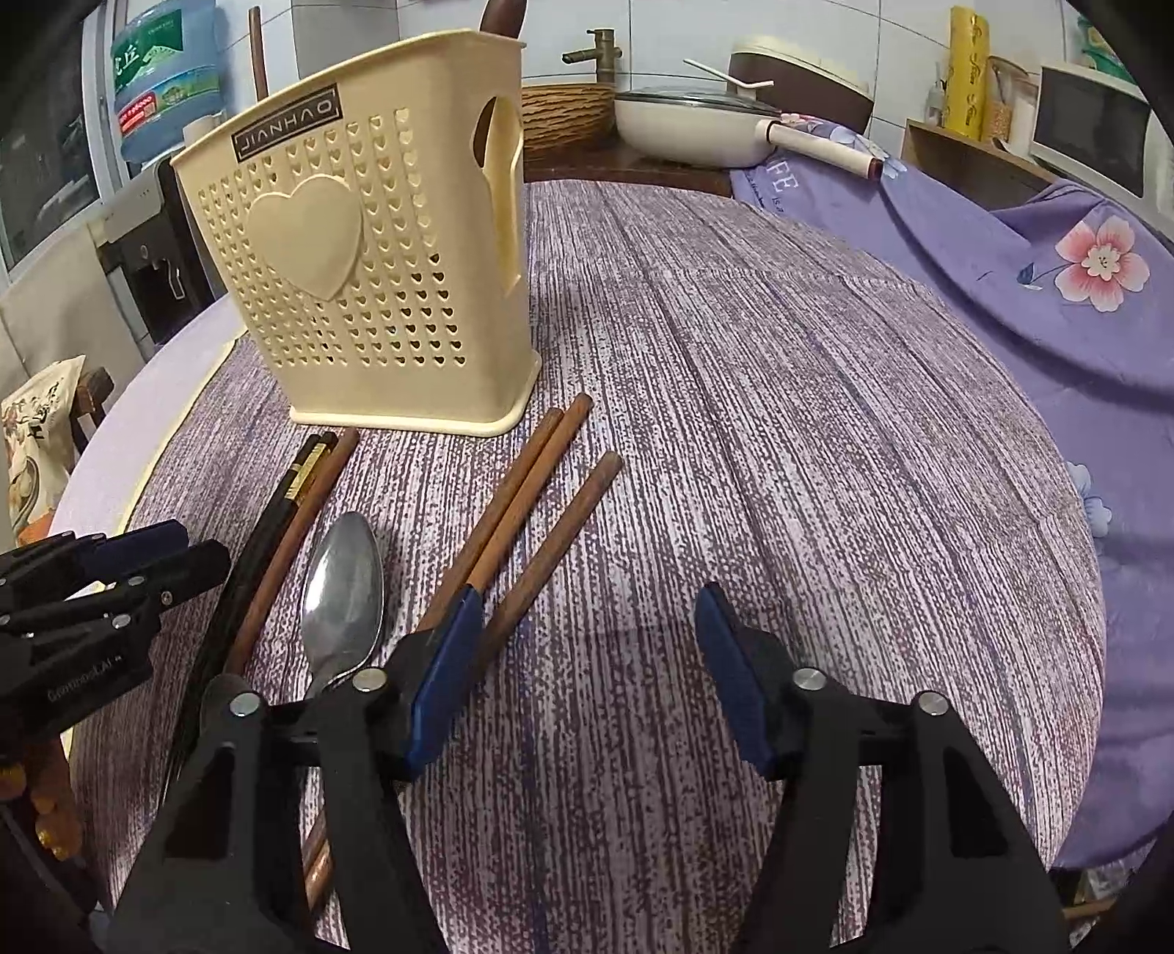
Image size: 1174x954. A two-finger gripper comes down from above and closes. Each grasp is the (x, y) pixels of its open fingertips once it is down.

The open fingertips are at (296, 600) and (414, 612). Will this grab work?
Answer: Yes

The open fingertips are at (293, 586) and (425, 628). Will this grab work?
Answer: Yes

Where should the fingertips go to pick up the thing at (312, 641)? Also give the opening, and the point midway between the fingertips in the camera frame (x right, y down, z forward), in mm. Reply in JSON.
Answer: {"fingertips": [[301, 592], [413, 620]], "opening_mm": 48, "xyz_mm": [-78, 44, 131]}

